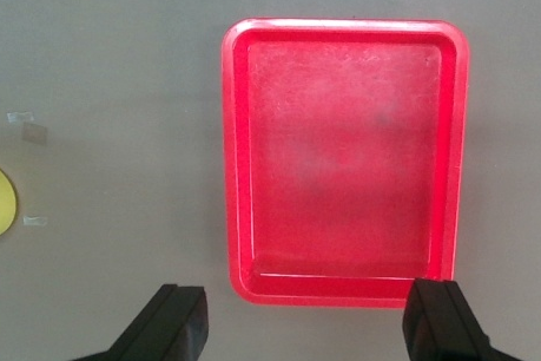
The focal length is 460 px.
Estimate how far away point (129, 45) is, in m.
0.520
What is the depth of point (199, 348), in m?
0.167
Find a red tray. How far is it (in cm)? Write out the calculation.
Location: (344, 110)
Endpoints: (341, 304), (345, 20)
Span in the image = sqrt((345 - 341)^2 + (304 - 20)^2) = 284 px
Physical span ≈ 32.9 cm
Depth = focal length * physical span / span in the image = 460 * 32.9 / 284 = 53.3 cm
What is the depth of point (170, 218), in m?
0.562
